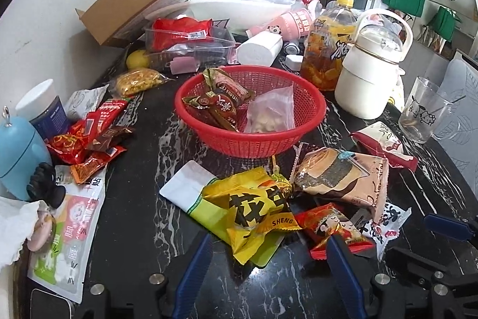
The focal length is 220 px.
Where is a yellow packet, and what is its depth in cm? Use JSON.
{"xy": [253, 201], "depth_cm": 15.9}
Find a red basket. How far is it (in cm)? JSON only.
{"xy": [310, 107], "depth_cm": 26.1}
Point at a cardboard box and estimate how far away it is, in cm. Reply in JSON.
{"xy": [118, 26], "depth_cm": 24.6}
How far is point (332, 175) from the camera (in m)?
0.20
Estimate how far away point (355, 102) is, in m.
0.32
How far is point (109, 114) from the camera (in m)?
0.27
